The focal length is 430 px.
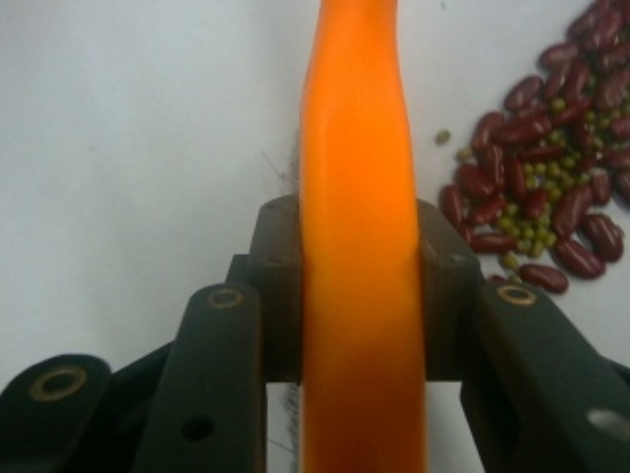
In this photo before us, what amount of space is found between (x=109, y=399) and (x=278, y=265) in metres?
0.03

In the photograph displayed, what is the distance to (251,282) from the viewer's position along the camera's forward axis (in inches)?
3.01

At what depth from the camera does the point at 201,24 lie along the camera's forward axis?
167 mm

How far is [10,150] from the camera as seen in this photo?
16.9 cm

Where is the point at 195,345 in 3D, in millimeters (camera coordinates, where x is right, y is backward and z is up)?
(-17, -61, -15)

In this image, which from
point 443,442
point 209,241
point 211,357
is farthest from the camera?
point 209,241

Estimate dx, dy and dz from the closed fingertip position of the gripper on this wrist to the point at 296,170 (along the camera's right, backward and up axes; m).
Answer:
(-0.015, -0.040, 0.030)

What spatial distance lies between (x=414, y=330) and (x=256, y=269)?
0.03 metres

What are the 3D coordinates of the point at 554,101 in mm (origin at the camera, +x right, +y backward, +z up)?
(79, -141, 45)

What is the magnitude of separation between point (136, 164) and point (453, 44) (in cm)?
12.4

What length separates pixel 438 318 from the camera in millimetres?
77

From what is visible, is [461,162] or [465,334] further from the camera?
[461,162]

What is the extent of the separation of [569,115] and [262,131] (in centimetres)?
10.4

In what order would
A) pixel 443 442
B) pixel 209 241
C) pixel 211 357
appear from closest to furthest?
pixel 211 357 < pixel 443 442 < pixel 209 241

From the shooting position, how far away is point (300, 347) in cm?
7.8

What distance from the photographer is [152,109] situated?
0.538ft

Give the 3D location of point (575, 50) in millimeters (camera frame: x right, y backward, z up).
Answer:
(88, -143, 63)

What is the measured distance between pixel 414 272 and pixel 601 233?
8.9cm

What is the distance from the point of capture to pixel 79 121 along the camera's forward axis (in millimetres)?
167

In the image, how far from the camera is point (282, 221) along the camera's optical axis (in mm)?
93

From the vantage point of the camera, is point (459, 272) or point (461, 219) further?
point (461, 219)

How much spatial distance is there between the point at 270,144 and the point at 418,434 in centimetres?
11.1

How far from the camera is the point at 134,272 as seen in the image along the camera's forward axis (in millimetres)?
154

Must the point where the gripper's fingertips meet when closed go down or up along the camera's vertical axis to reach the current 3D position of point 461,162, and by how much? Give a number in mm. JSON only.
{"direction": "up", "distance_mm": 31}

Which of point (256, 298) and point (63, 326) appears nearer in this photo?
point (256, 298)

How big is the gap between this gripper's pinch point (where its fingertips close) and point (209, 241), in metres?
0.06

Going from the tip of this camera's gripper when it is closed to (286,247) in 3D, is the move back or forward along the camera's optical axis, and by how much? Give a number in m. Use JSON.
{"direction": "back", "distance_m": 0.032}
